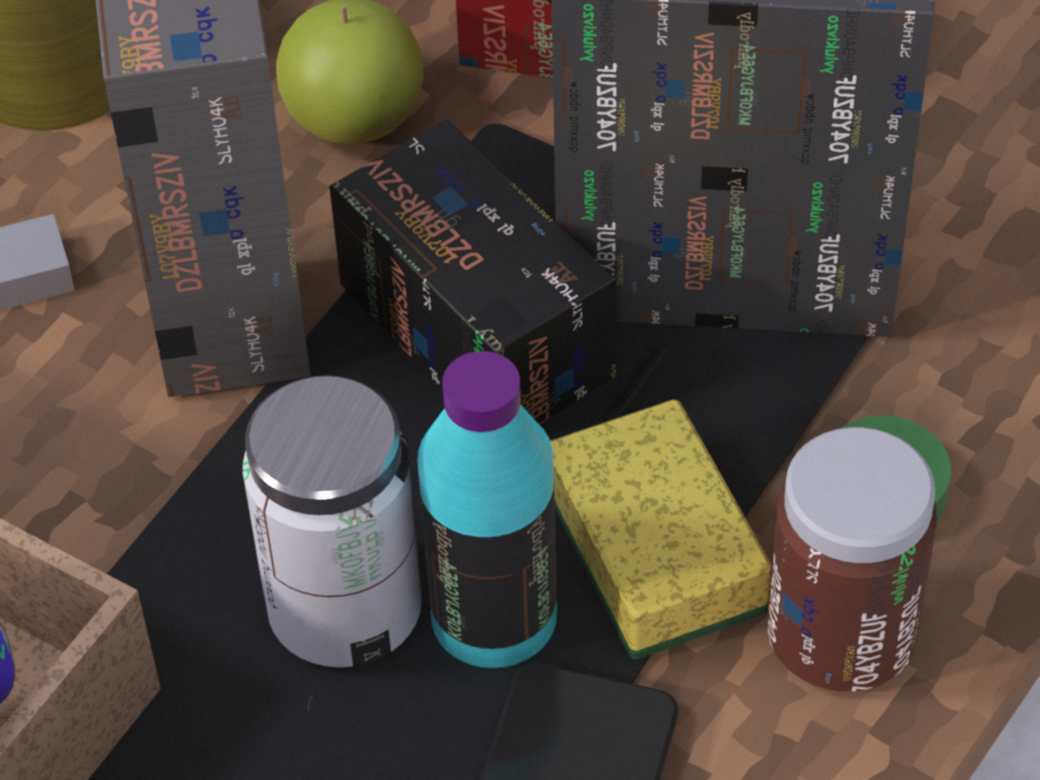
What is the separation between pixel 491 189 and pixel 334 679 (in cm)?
23.8

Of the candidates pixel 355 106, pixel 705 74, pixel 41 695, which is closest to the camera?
pixel 41 695

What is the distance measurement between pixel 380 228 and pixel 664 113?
0.477 feet

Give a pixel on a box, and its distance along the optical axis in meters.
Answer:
(473,269), 1.216 meters

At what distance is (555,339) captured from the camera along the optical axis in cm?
121.2

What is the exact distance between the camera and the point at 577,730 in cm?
114.1

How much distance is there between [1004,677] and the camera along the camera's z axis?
1165 millimetres

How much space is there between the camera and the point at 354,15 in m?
1.328

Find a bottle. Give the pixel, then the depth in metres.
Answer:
(488, 517), 1.084 metres

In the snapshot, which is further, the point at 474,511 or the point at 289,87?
the point at 289,87

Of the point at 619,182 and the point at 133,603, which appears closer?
the point at 133,603

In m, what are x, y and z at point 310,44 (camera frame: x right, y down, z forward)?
(-0.101, -0.167, 1.322)

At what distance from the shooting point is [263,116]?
3.717ft

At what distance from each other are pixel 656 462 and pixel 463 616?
11.5 cm

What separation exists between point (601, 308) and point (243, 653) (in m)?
0.220

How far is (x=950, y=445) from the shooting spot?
124.2 cm

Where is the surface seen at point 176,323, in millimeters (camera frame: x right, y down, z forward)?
(-154, -30, 1226)

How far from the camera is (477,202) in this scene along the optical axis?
48.86 inches

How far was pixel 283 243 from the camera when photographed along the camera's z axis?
1196 millimetres
